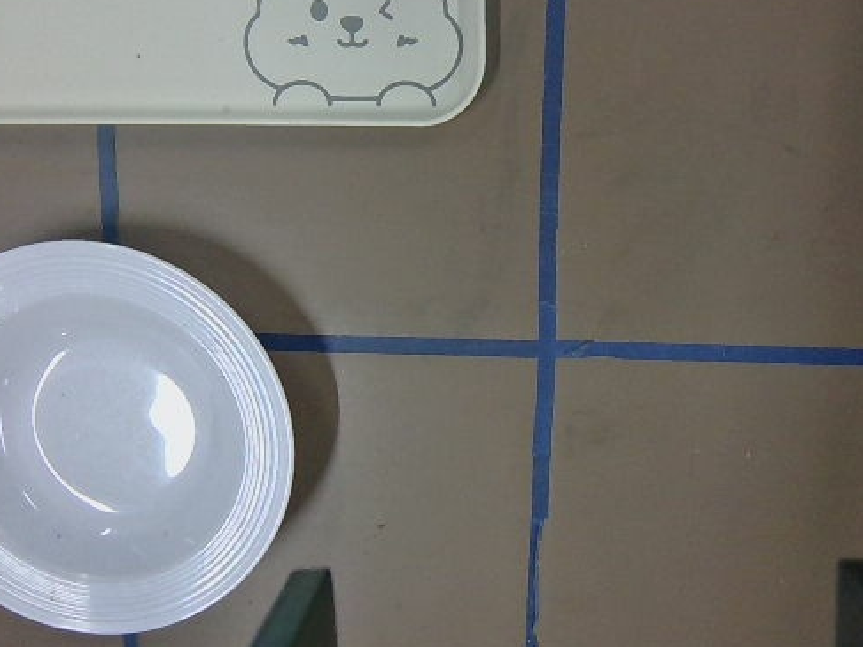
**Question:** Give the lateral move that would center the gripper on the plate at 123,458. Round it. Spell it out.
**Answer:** left: ten inches

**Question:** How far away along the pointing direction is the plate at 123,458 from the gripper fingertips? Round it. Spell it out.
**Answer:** twelve inches

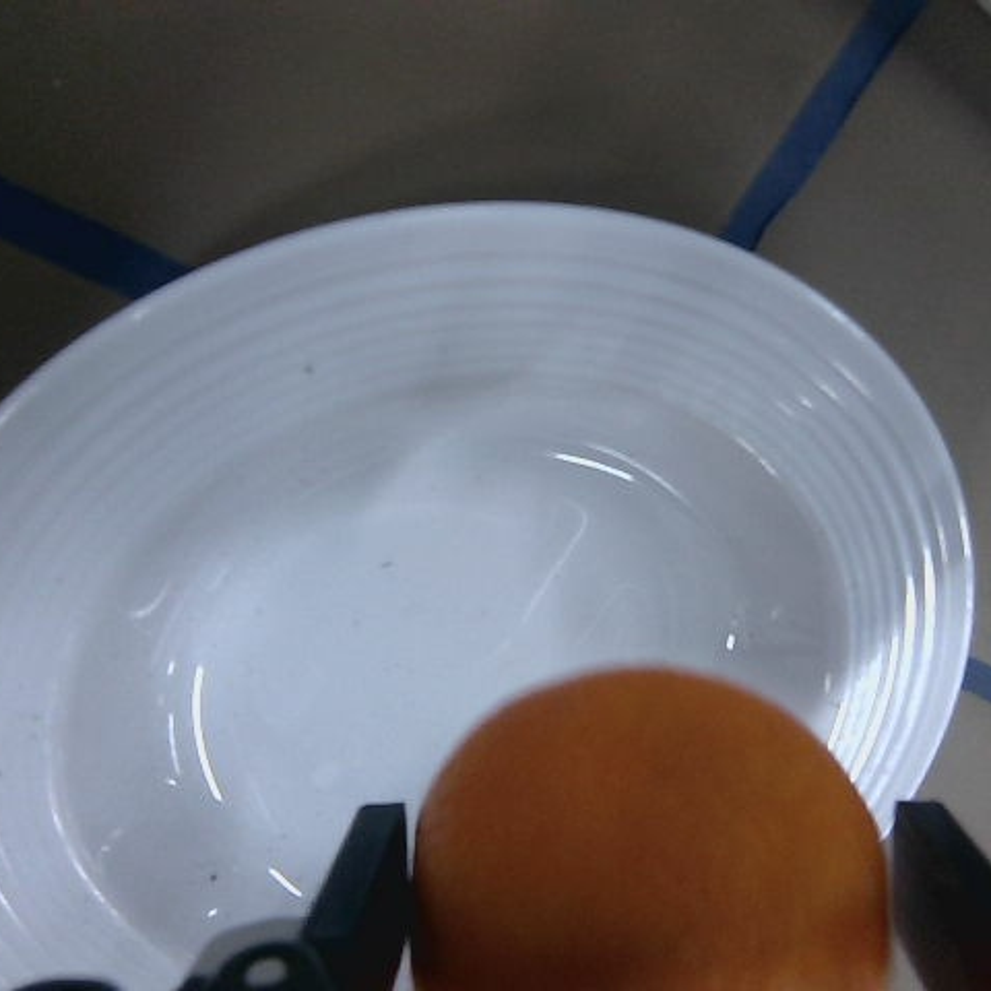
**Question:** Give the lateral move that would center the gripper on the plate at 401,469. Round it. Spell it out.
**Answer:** left: two inches

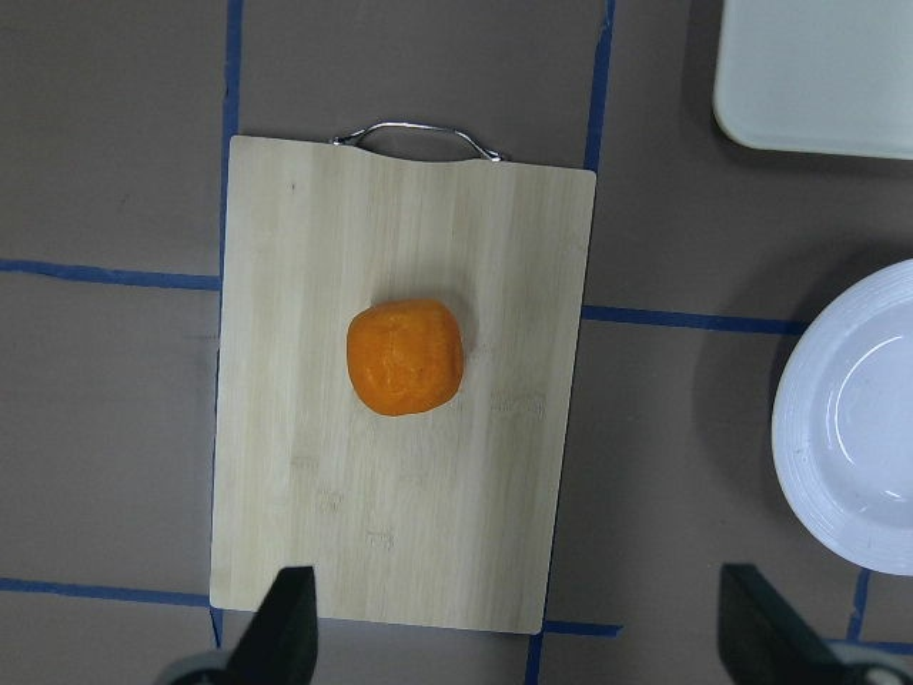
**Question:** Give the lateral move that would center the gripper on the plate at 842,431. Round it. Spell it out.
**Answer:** right: ten inches

